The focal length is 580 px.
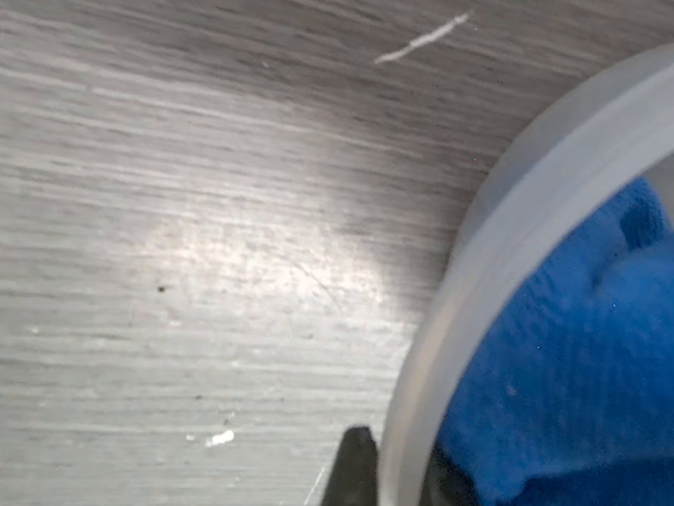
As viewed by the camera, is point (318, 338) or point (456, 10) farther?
point (318, 338)

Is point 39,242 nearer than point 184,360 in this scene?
Yes

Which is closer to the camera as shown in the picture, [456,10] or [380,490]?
[380,490]

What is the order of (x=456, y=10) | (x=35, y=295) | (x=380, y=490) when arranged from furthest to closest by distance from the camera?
1. (x=35, y=295)
2. (x=456, y=10)
3. (x=380, y=490)

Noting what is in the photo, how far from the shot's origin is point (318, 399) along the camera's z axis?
0.171 metres

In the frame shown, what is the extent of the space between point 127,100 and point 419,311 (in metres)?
0.089

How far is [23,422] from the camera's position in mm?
159

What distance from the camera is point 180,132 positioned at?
0.414 ft

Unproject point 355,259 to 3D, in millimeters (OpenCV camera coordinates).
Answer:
(6, 0, 150)

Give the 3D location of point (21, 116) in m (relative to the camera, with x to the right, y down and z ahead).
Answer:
(-0.064, -0.027, 0.120)

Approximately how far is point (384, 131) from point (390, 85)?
0.035 ft

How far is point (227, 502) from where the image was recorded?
0.606 feet

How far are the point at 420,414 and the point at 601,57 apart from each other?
0.095m

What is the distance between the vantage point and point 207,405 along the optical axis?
16.6cm

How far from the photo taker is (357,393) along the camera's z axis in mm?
172

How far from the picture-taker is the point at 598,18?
0.412 feet

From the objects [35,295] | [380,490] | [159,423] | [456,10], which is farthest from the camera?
[159,423]

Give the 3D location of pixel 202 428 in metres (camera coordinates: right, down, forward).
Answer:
(-0.035, 0.042, 0.169)

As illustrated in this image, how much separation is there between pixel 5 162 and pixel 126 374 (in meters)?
0.058

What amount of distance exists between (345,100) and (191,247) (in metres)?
0.049

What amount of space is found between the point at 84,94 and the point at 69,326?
55mm

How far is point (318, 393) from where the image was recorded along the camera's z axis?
170mm

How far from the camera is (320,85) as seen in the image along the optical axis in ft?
0.410
